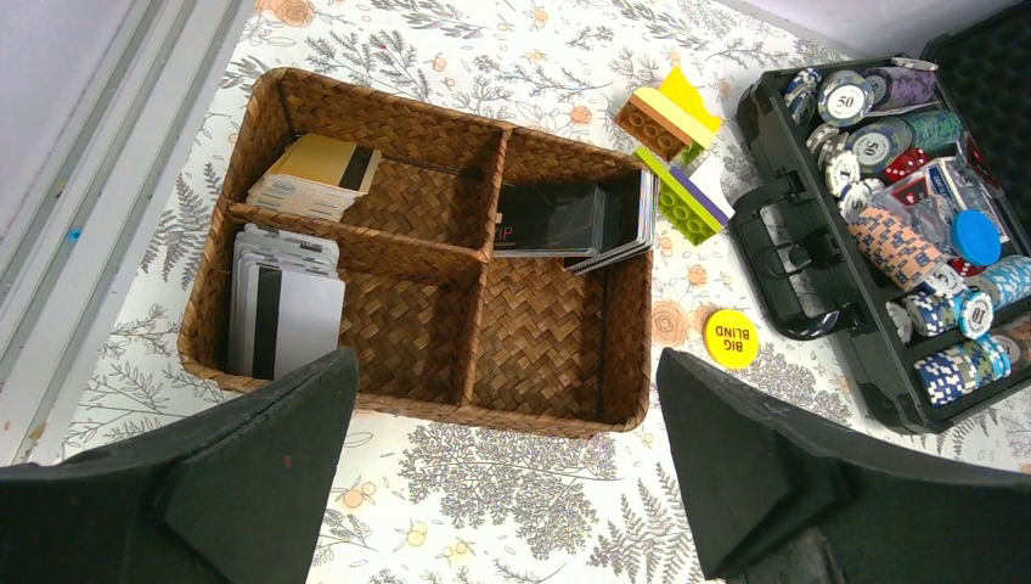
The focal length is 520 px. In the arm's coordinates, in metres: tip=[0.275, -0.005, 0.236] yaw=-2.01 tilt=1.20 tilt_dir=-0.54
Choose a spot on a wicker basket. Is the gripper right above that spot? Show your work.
Wicker basket: pixel (499, 343)
Where the gripper would land: (440, 414)
Error right in the image ≈ 0.048 m
Error up in the image ≈ 0.058 m
Image right, in the arm's axes = (cos(yaw), sin(yaw)) = (cos(-2.01), sin(-2.01)) = (-0.425, -0.905)
Image up, in the arm's axes = (-sin(yaw), cos(yaw)) = (0.905, -0.425)
Move = error right · image right + error up · image up = 0.048 · (-0.425, -0.905) + 0.058 · (0.905, -0.425) = (0.032, -0.068) m
New position = tip + move = (0.275, -0.005) + (0.032, -0.068) = (0.307, -0.073) m
Length of the move = √(0.032² + (-0.068)²) = 0.075 m
Lined up (within 0.02 m)? 0.075 ≥ 0.02, so no
